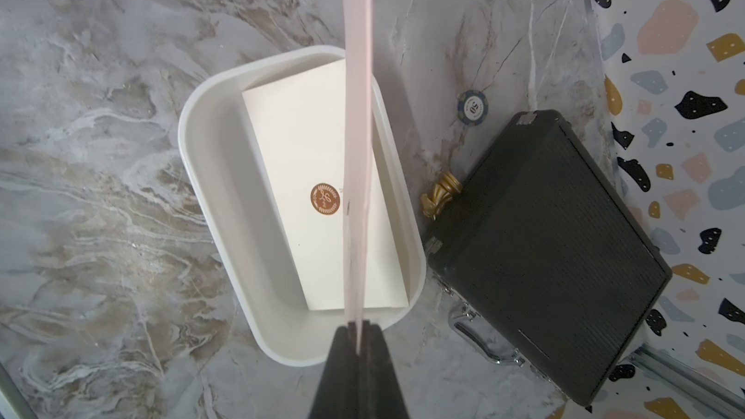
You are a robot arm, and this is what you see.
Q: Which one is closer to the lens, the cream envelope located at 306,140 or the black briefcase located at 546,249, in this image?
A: The cream envelope.
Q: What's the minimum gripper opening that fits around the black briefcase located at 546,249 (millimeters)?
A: 203 mm.
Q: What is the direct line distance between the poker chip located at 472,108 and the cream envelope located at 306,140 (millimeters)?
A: 204 mm.
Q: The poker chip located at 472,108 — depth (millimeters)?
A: 365 mm.
